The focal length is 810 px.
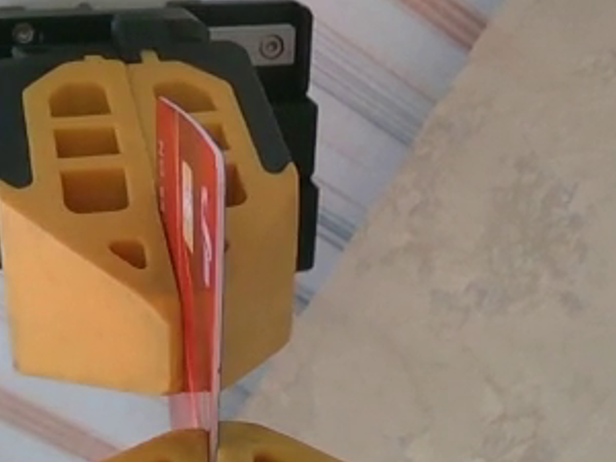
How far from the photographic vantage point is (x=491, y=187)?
576mm

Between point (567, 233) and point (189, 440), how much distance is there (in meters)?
0.433

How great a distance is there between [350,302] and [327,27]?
0.247 meters

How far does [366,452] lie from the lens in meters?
0.544

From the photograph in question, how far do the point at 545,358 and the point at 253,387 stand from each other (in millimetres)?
344

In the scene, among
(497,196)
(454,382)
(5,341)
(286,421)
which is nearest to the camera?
(454,382)

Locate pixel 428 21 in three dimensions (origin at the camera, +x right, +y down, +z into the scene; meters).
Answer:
(0.109, -0.192, 0.746)

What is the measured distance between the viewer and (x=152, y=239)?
0.396 feet

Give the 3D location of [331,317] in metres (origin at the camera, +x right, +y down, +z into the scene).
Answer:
(0.018, 0.070, 0.676)

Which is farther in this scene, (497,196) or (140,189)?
(497,196)

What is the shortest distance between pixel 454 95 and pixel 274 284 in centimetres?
58.8

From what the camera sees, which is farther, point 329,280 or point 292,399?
point 329,280

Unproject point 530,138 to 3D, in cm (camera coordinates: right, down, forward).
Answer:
(15.0, -6.4, 56.7)

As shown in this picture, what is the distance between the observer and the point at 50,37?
167mm

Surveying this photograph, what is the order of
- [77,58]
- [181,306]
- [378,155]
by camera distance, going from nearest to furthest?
[181,306]
[77,58]
[378,155]

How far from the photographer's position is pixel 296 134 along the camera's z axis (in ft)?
0.651

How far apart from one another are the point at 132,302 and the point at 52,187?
0.084 ft

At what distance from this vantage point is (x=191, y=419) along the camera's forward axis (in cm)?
10.9

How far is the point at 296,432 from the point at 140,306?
53.6cm

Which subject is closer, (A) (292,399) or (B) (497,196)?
(B) (497,196)

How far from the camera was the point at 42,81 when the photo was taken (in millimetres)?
145

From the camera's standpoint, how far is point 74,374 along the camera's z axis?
12.3 centimetres

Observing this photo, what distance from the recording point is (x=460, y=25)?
2.479 feet
